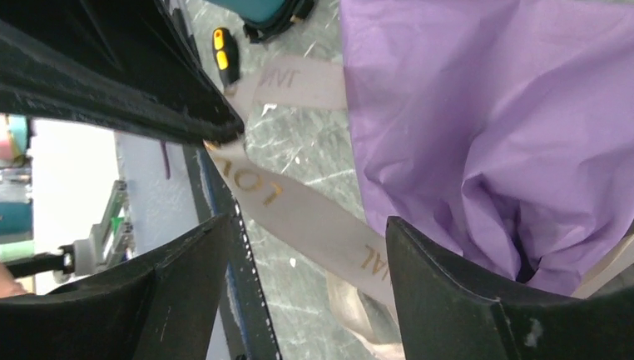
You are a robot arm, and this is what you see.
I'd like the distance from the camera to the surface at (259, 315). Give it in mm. It's roughly 431 millimetres from the lens.
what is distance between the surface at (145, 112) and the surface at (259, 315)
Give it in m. I'd say 0.375 metres.
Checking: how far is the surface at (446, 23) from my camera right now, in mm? That's 183 millimetres.
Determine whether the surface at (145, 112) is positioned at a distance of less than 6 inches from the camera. yes
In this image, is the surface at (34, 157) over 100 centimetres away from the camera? yes
